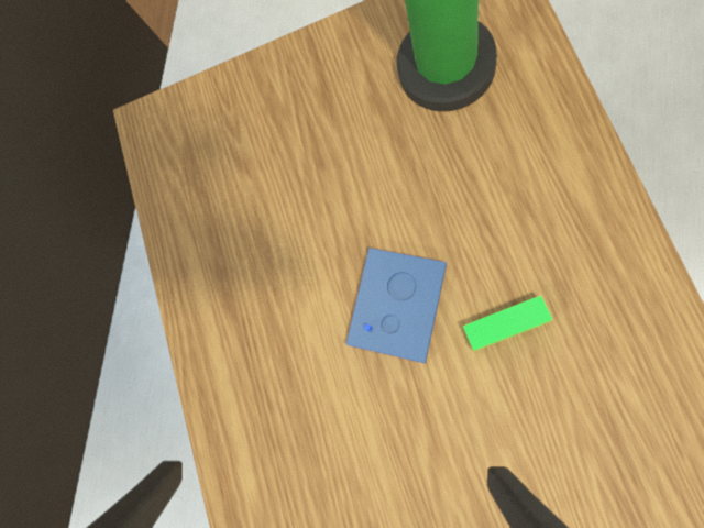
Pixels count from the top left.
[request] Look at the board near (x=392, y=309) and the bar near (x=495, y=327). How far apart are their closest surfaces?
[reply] 2.5 cm
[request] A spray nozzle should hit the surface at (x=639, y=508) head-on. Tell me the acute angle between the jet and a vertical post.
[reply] 0°
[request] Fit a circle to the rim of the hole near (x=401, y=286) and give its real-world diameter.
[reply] 2.5 cm
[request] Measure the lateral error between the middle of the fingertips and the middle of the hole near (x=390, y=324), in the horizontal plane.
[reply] 8.2 cm
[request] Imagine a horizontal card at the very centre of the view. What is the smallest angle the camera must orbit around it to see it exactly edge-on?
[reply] 73°
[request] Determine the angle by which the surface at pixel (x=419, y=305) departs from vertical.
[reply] 90°
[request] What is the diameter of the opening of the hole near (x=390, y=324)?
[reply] 1.6 cm
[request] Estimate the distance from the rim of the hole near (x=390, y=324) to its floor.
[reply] 0.4 cm
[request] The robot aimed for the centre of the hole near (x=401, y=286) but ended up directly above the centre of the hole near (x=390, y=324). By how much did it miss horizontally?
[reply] 3.4 cm
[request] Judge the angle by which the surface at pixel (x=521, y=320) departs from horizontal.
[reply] 0°
